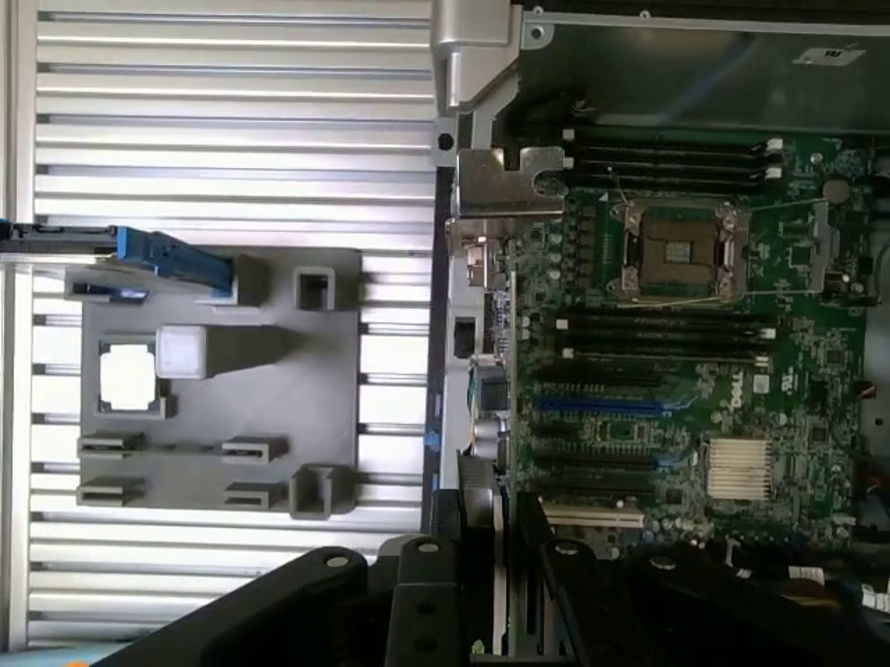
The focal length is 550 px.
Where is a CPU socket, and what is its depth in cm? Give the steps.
Location: (684, 243)
Opposite edges: (625, 248), (745, 254)
Size in the image = sqrt((745 - 625)^2 + (254 - 248)^2) = 120 px
Actual size: about 8.4 cm
Distance = focal length * actual size / size in the image = 550 * 8.4 / 120 = 38.5 cm
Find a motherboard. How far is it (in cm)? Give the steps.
Location: (684, 339)
Opposite edges: (679, 539), (693, 132)
Size in the image = sqrt((693 - 679)^2 + (539 - 132)^2) = 407 px
Actual size: about 30.1 cm
Distance = focal length * actual size / size in the image = 550 * 30.1 / 407 = 40.7 cm
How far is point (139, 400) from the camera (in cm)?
41.4
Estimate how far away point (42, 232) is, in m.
0.279
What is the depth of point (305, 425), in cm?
42.6
